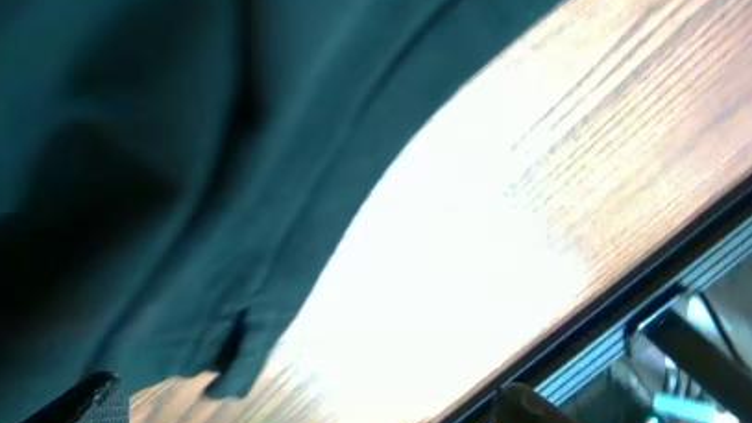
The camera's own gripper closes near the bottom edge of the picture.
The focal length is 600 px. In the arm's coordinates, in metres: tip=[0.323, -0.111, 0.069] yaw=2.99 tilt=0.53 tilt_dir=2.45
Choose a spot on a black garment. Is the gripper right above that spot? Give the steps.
Black garment: pixel (95, 63)
Where the gripper would land: (187, 179)
Gap right in the image ≈ -0.012 m
Gap up in the image ≈ 0.025 m
Image right, in the arm's axes = (cos(yaw), sin(yaw)) = (cos(2.99), sin(2.99)) = (-0.989, 0.151)
Image up, in the arm's axes = (-sin(yaw), cos(yaw)) = (-0.151, -0.989)
Move = gap right × image right + gap up × image up = -0.012 × (-0.989, 0.151) + 0.025 × (-0.151, -0.989) = (0.008, -0.027) m
Goal = tip + move = (0.323, -0.111) + (0.008, -0.027) = (0.331, -0.138) m
Length of the move = √(0.008² + (-0.027)²) = 0.028 m
Lined up (within 0.02 m)? 0.028 ≥ 0.02, so no
